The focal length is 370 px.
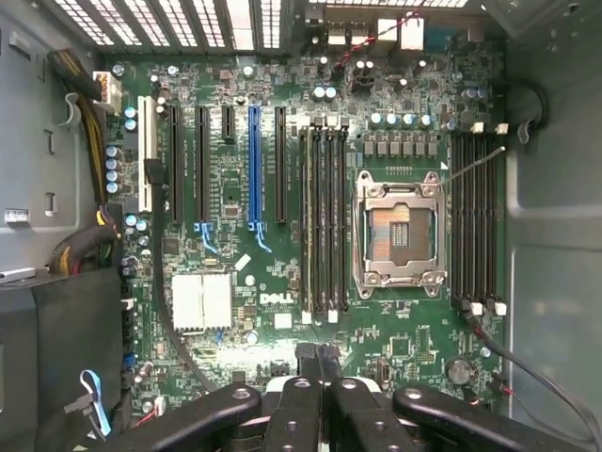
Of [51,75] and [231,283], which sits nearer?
[51,75]

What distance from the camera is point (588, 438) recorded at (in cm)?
23.4

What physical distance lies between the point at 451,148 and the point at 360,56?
0.106m

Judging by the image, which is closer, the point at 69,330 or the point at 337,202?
the point at 69,330

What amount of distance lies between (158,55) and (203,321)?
211 millimetres

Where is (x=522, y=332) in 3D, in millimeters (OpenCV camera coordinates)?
(177, 81, 292)

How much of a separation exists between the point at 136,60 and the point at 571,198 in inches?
13.06

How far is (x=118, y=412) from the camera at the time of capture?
0.272 m

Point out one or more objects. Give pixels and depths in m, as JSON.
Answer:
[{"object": "green motherboard", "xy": [245, 282], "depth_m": 0.294}, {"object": "silver hinged processor socket", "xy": [397, 232], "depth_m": 0.300}]

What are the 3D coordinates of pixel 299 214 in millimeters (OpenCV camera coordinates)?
(0, -13, 296)

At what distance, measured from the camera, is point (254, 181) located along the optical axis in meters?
0.287

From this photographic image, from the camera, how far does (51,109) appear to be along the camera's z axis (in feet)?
0.755

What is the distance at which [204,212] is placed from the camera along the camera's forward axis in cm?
28.4

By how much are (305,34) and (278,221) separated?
0.485ft

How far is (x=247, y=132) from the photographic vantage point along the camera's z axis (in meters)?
0.293

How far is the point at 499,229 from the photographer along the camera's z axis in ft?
1.014

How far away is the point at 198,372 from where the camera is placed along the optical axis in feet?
0.941
